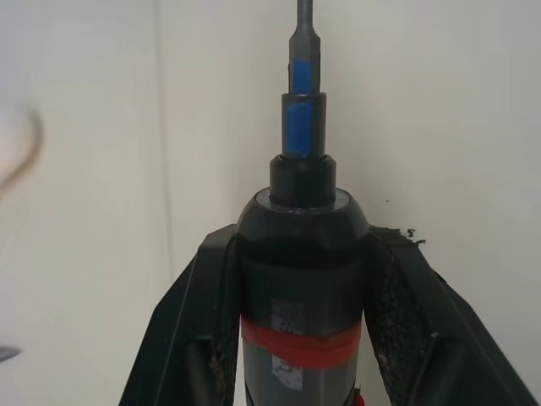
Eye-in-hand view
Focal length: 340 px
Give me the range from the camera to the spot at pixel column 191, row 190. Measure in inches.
8.2 in

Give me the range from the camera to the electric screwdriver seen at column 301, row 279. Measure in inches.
2.9 in

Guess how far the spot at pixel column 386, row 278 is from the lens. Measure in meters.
0.074 m

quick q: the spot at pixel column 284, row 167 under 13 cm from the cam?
Yes

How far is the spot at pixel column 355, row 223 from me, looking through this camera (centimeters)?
7.9 cm

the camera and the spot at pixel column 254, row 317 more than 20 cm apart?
No

